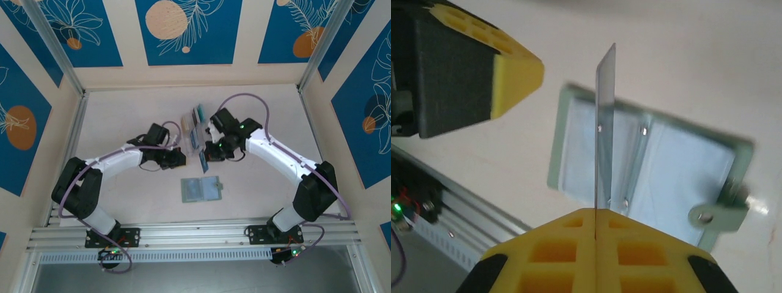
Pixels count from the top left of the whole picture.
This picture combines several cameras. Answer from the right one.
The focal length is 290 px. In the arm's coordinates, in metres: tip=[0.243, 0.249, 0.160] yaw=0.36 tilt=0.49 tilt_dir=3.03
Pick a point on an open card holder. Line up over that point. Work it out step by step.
Open card holder: at (667, 160)
Where the gripper would land: (678, 121)
Error right in the image ≈ -0.006 m
Error up in the image ≈ -0.034 m
Image right, in the arm's axes = (cos(yaw), sin(yaw)) = (cos(0.36), sin(0.36)) = (0.936, 0.352)
Image up, in the arm's axes = (-sin(yaw), cos(yaw)) = (-0.352, 0.936)
Move = error right × image right + error up × image up = -0.006 × (0.936, 0.352) + (-0.034) × (-0.352, 0.936) = (0.006, -0.034) m
Target = tip + move = (0.243, 0.249) + (0.006, -0.034) = (0.249, 0.215) m
Distance to move = √(0.006² + (-0.034)²) = 0.035 m
Lined up before moving (within 0.02 m)? 0.035 ≥ 0.02, so no
